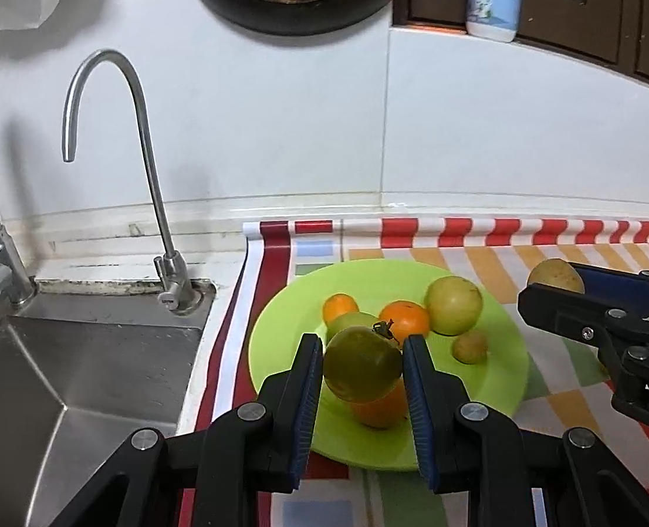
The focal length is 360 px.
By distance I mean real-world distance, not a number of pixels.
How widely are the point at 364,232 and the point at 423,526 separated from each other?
31.1cm

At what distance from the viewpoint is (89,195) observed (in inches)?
15.62

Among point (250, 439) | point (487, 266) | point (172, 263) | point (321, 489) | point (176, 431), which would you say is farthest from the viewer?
point (487, 266)

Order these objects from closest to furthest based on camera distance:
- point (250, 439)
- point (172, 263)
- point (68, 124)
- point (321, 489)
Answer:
point (250, 439)
point (68, 124)
point (321, 489)
point (172, 263)

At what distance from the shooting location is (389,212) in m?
0.408

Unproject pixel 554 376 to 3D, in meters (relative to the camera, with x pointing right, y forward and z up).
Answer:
(0.190, 0.247, -0.098)

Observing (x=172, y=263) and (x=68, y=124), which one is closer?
(x=68, y=124)

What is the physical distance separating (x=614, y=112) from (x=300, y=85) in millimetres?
407

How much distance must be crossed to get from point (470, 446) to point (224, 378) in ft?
0.770

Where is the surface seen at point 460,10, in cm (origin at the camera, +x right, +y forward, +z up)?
(15.8, 33.5, 30.8)

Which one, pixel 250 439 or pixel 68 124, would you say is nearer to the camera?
pixel 250 439

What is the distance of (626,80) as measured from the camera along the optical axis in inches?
11.85

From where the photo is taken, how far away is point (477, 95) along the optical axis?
1.106 ft

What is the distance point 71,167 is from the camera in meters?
0.374

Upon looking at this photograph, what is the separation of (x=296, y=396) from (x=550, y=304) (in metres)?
0.105

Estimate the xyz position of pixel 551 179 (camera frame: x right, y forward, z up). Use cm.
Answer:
(29.3, 39.2, 10.8)

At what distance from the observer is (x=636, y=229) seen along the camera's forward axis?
1.309ft

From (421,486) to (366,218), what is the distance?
28.4cm

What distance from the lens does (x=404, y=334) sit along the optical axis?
26.7 centimetres

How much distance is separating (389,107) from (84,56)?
36.3 cm

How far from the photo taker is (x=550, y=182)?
394 mm

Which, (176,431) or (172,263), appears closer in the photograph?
(176,431)

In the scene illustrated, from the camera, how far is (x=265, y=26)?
0.940 feet
